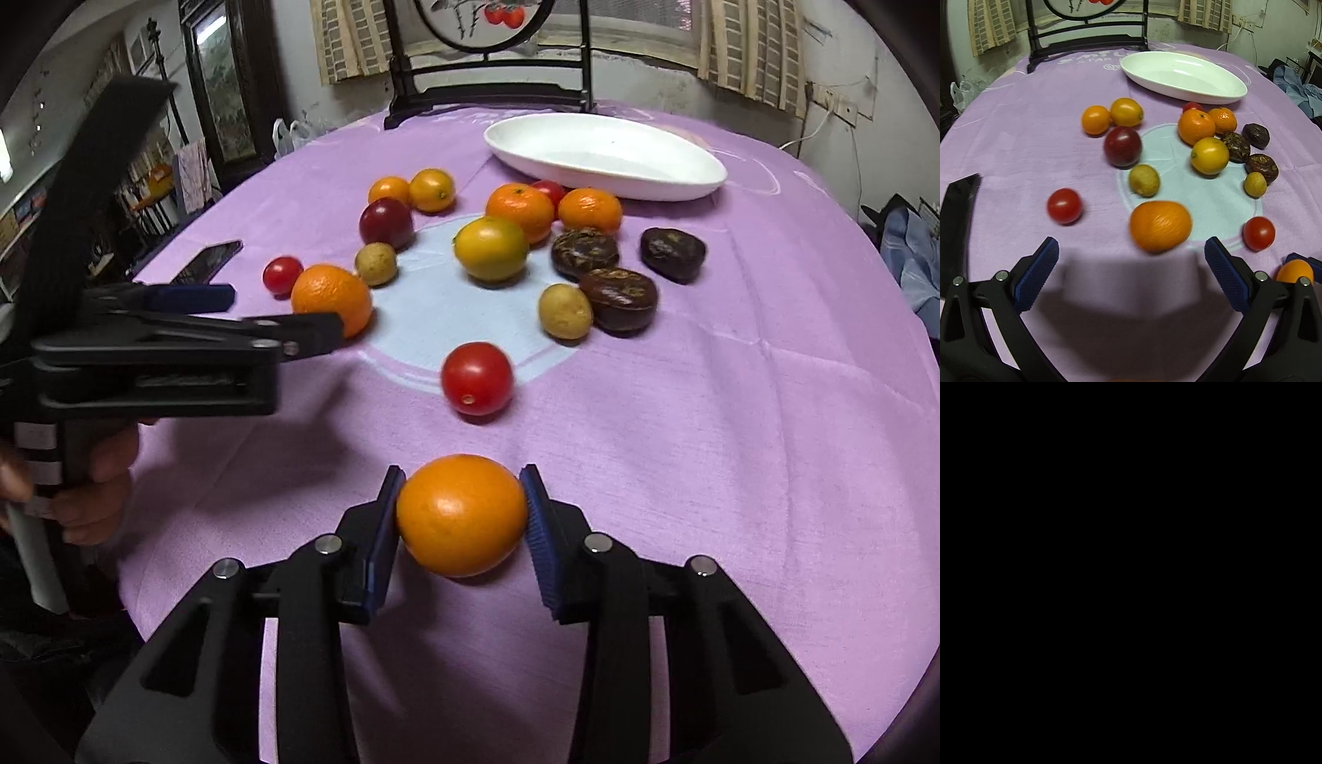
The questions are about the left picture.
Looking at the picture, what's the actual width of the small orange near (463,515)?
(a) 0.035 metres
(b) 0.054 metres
(a) 0.035 metres
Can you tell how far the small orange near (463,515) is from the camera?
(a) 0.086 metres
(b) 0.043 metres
(a) 0.086 metres
